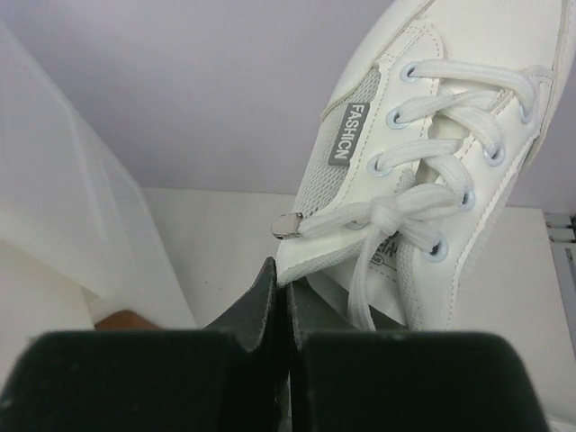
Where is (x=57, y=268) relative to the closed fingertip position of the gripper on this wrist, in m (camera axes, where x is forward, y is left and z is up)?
(0.145, 0.191, -0.023)

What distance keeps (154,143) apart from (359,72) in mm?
636

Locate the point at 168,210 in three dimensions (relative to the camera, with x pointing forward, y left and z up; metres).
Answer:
(0.800, 0.267, 0.015)

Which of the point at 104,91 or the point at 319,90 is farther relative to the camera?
the point at 104,91

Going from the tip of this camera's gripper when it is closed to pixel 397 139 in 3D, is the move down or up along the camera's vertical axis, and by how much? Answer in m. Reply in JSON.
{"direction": "up", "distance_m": 0.049}

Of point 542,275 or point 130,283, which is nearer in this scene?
point 130,283

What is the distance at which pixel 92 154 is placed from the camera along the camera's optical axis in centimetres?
50.3

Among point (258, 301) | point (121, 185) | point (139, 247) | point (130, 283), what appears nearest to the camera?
point (258, 301)

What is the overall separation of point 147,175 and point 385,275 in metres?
0.780

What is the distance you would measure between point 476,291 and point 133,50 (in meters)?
0.664

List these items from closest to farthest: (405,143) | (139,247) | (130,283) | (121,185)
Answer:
1. (405,143)
2. (130,283)
3. (139,247)
4. (121,185)

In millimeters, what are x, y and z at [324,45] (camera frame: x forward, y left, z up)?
(460, -50, 225)

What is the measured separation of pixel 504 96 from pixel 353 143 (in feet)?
0.179

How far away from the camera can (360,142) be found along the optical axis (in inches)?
5.14

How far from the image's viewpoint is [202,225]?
0.758 meters

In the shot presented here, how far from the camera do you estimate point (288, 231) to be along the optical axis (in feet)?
0.396

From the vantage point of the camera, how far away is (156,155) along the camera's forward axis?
73.3 centimetres

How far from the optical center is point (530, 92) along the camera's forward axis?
12.1 cm

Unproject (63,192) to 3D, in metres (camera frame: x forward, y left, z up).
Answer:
(0.340, 0.217, 0.024)

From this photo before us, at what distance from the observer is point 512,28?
0.431 ft

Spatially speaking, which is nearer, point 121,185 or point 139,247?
point 139,247

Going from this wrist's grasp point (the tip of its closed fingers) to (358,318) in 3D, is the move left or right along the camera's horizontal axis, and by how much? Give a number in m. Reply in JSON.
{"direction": "right", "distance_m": 0.024}

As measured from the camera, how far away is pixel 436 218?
0.377 ft

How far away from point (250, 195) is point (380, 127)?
2.169 ft

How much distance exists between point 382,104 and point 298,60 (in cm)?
39.5

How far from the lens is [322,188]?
130 millimetres

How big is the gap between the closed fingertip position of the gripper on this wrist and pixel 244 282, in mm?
534
